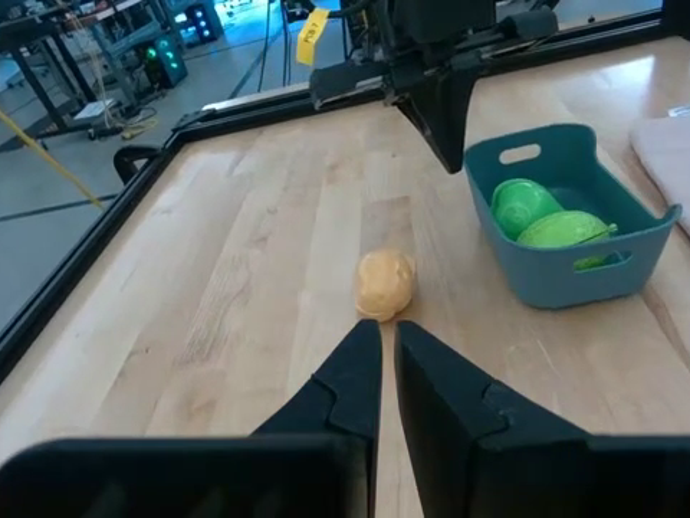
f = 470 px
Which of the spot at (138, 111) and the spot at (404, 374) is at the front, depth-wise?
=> The spot at (404, 374).
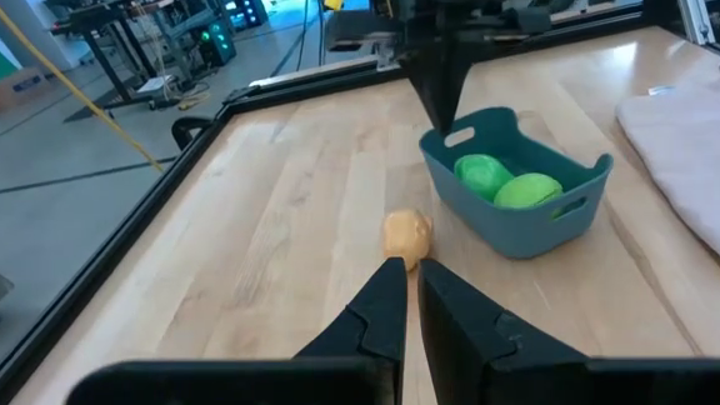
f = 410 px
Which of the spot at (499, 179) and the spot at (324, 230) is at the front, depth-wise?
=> The spot at (499, 179).
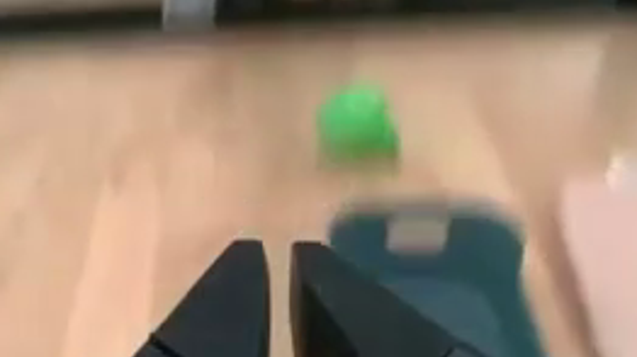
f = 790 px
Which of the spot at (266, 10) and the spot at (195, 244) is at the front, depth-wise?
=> The spot at (195, 244).
